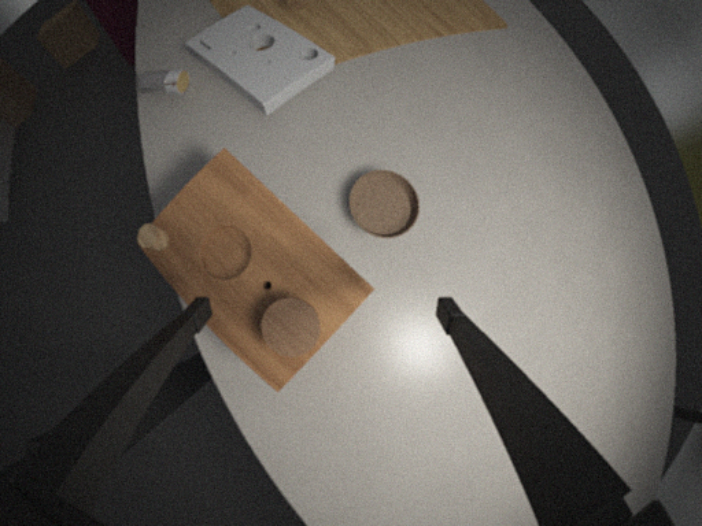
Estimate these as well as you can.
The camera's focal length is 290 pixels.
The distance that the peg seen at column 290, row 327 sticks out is 0.4 in.
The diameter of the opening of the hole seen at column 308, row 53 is 0.7 in.
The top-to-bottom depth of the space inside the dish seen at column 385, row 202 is 0.4 in.
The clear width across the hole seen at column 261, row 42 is 1.1 in.
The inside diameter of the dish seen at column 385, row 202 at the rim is 2.2 in.
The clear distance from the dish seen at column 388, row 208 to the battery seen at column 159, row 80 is 7.9 in.
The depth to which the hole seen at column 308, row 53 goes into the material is 0.5 in.
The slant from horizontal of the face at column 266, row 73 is 0 deg.
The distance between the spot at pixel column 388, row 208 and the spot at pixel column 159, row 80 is 10.2 in.
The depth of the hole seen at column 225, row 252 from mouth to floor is 0.2 in.
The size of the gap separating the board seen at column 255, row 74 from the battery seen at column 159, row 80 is 0.8 in.
